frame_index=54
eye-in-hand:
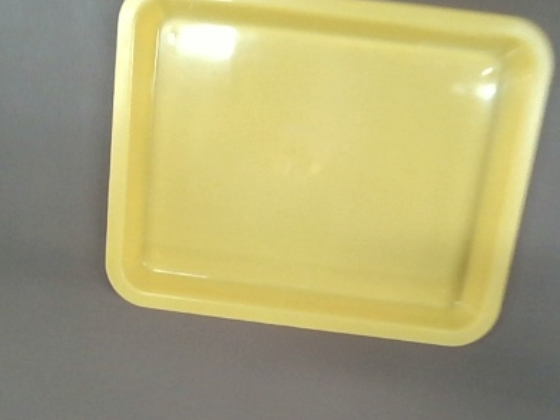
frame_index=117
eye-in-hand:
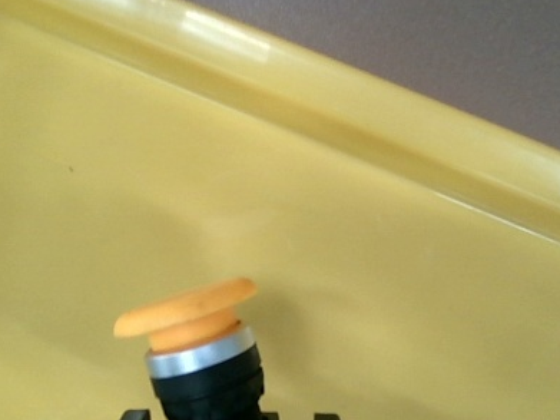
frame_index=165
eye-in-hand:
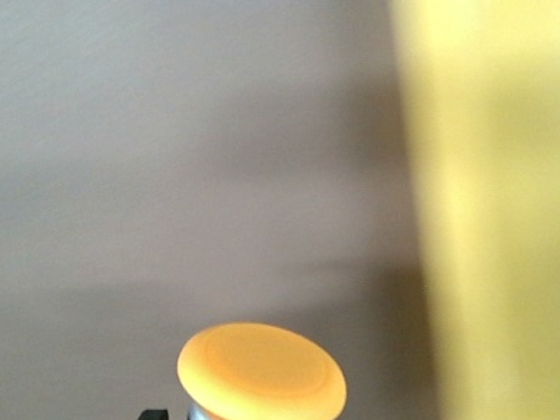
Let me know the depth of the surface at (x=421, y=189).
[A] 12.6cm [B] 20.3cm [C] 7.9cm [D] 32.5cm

B

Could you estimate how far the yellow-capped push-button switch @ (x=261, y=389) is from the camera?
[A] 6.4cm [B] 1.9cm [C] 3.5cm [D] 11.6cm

D

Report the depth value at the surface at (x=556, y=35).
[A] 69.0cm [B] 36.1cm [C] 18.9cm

C

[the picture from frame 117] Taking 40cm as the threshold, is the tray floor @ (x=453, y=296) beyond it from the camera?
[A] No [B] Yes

A

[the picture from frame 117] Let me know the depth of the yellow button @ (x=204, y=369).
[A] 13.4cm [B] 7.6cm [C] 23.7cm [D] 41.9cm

A

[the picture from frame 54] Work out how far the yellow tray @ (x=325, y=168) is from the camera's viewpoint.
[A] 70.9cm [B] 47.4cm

B

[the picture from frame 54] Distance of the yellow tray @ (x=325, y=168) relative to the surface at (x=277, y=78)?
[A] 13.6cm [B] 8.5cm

B

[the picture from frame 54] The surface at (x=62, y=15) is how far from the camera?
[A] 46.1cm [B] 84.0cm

A

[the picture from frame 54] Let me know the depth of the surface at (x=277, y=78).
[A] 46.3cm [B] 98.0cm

A

